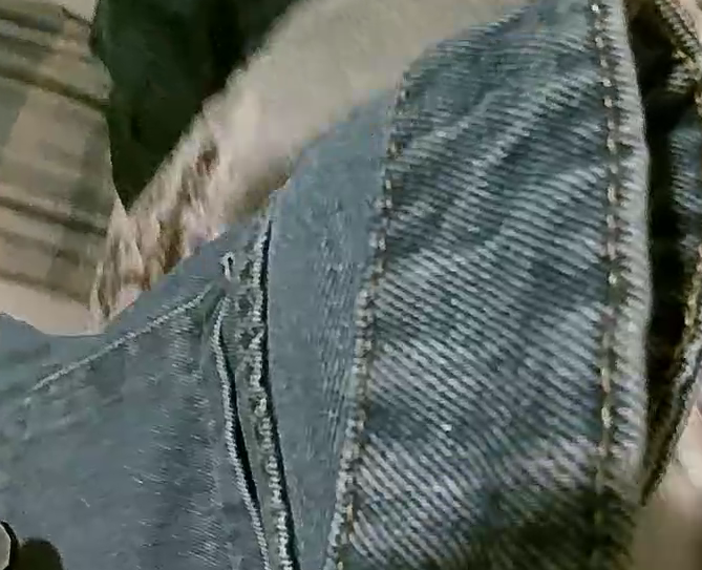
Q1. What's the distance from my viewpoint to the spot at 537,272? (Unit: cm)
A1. 7.2 cm

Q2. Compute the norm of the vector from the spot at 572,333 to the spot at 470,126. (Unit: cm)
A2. 3.3 cm

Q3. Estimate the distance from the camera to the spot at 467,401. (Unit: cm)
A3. 7.1 cm

